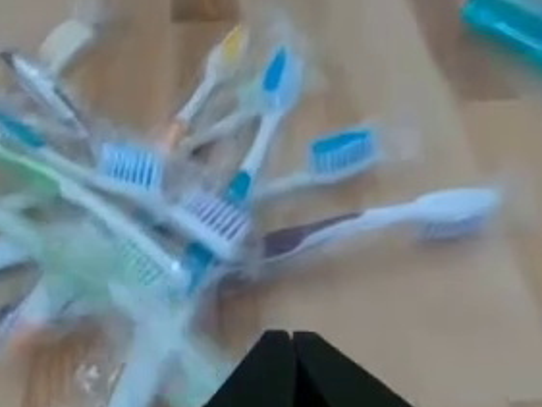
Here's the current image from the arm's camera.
how much farther is the spot at pixel x=4, y=141 compared to the spot at pixel x=234, y=332
Round it.
about 3 cm
What's the distance to the spot at pixel x=18, y=56 from the camera position? Round it.
about 30 cm
Let me check the distance from the spot at pixel x=18, y=56 to the spot at pixel x=4, y=141. Round it.
about 7 cm
